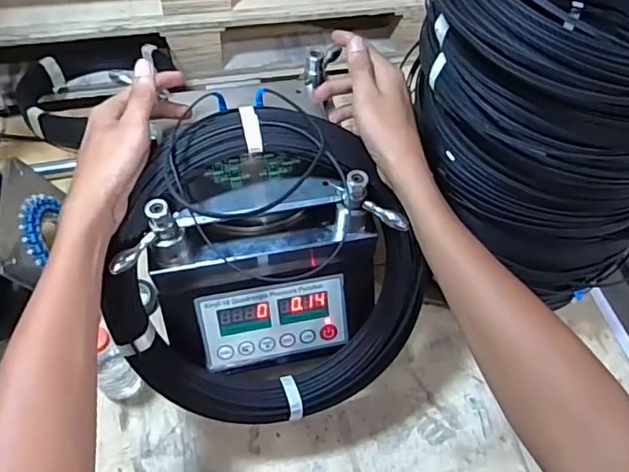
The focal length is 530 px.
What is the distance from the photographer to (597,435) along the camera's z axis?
13.08 inches

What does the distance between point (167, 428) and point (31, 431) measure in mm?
351

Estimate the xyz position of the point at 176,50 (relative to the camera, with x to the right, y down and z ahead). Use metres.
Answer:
(-0.255, -0.343, 0.991)

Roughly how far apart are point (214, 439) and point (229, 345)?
143 mm

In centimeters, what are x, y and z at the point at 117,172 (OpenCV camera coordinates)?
(-15.5, -5.0, 42.4)

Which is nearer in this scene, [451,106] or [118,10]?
[451,106]

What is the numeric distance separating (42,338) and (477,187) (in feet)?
1.404

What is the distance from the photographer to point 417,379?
2.247ft

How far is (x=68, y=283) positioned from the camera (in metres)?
0.376

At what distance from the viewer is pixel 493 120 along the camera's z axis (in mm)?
492

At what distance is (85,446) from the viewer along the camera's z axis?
342mm

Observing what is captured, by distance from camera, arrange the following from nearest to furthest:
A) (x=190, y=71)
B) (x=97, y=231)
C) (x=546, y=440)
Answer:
(x=546, y=440)
(x=97, y=231)
(x=190, y=71)

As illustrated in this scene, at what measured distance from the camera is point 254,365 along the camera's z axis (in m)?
0.586

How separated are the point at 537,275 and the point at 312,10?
0.663 m

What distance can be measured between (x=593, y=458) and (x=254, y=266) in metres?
0.424

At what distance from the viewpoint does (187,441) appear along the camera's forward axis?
63.8 cm

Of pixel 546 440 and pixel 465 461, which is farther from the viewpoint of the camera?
pixel 465 461

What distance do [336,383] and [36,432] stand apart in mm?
297

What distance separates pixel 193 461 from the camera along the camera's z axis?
62.6 centimetres

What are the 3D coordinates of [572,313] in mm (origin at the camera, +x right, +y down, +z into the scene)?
(363, 108, 742)

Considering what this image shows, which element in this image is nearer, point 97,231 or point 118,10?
point 97,231

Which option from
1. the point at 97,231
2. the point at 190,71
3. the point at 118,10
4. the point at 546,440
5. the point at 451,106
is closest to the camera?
the point at 546,440

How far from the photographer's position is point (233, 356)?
1.868ft
